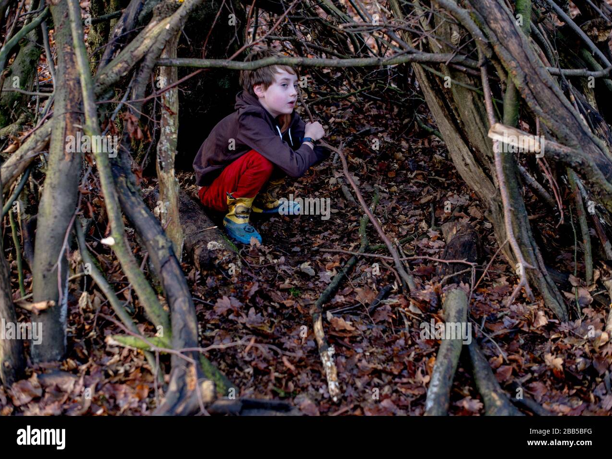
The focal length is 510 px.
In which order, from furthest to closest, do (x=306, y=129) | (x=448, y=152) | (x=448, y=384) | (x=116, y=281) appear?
(x=448, y=152)
(x=306, y=129)
(x=116, y=281)
(x=448, y=384)

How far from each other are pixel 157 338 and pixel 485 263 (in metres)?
2.49

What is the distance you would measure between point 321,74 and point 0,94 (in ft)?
10.9

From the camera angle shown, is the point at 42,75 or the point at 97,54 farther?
the point at 42,75

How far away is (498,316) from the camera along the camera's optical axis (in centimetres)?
342

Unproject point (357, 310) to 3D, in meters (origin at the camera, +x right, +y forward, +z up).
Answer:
(0.35, 3.49, -0.55)

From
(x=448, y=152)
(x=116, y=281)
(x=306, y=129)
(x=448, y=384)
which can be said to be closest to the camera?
(x=448, y=384)

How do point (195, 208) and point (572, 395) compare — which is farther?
point (195, 208)

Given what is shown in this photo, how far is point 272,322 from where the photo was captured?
10.9ft

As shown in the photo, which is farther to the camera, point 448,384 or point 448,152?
point 448,152

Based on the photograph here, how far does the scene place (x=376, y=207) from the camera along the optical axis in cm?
470

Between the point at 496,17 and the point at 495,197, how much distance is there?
123 centimetres

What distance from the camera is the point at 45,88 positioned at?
468 centimetres

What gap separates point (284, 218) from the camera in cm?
469

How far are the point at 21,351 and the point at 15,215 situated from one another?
113 centimetres

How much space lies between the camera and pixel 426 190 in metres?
4.88

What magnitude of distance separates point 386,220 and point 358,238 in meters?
0.37

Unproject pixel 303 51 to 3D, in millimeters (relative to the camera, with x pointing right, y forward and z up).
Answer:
(-25, 5344, 1857)

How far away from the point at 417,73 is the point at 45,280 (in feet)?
9.97

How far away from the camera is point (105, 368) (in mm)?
2846

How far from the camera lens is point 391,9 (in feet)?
13.4

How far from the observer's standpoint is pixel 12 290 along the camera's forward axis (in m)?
3.12

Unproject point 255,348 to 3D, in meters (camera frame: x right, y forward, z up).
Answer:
(-0.30, 3.06, -0.71)
